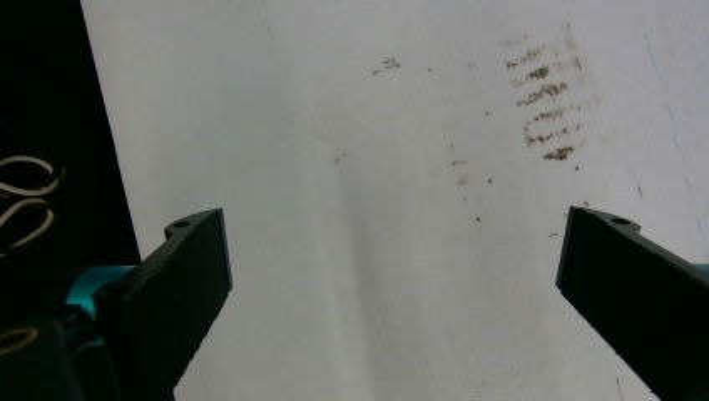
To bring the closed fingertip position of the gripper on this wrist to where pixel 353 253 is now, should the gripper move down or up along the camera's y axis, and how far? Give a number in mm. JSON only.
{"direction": "down", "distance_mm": 22}

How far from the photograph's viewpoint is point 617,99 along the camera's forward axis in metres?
0.195

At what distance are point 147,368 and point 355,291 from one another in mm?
141

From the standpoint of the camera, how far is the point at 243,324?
0.200 meters

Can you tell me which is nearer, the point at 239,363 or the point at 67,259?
the point at 239,363

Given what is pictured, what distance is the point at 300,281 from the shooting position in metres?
0.199

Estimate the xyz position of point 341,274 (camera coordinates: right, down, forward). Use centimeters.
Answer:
(-0.7, 4.1, 19.9)

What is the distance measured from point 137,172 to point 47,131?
0.608ft

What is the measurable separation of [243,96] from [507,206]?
15.7cm

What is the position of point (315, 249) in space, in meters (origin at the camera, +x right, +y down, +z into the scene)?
(-0.021, 0.027, 0.199)

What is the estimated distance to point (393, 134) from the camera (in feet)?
0.653

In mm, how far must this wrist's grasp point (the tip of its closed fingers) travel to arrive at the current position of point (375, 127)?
99

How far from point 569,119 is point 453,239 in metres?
0.090

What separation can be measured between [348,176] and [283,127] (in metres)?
0.045

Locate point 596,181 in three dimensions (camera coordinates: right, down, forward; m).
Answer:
(0.130, -0.010, 0.194)

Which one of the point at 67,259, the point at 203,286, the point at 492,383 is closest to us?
the point at 203,286

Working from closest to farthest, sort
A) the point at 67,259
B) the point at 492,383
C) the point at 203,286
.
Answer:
1. the point at 203,286
2. the point at 492,383
3. the point at 67,259

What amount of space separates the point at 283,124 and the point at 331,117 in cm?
2.7

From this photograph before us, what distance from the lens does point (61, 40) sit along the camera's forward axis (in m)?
0.315

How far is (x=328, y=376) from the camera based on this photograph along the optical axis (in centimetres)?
19.8

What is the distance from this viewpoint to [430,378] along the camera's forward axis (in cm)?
19.6

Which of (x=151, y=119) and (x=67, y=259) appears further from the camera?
(x=67, y=259)

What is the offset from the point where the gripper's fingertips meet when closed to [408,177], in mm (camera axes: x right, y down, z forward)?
(21, -19, 86)

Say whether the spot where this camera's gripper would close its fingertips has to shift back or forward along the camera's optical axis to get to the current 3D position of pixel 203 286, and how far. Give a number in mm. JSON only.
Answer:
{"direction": "back", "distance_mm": 27}

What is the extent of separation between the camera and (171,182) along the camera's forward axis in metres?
0.203

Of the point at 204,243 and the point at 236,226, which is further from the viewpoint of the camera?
the point at 236,226

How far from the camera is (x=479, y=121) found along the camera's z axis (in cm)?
19.7
